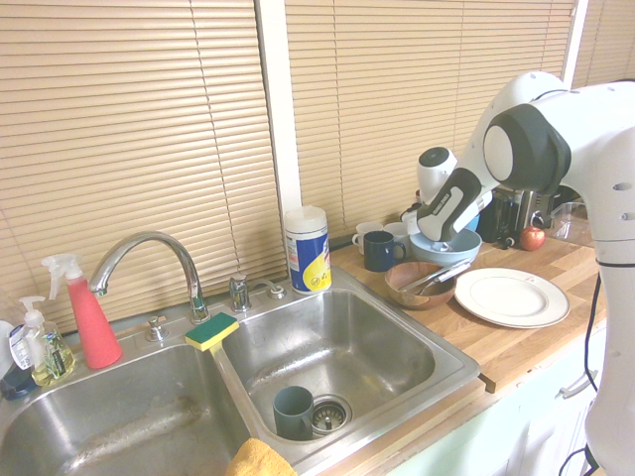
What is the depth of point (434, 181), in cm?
88.1
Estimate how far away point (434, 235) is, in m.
0.842
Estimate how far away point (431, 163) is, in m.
0.857
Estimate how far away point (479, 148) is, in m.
0.645
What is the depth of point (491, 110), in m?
0.592
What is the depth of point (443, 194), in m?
0.746
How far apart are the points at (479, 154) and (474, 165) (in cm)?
2.1
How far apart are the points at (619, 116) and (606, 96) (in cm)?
2.7
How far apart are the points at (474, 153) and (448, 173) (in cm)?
19.3
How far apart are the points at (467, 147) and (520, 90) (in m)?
0.146
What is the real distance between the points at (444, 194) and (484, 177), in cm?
9.1
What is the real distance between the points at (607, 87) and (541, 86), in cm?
8.8
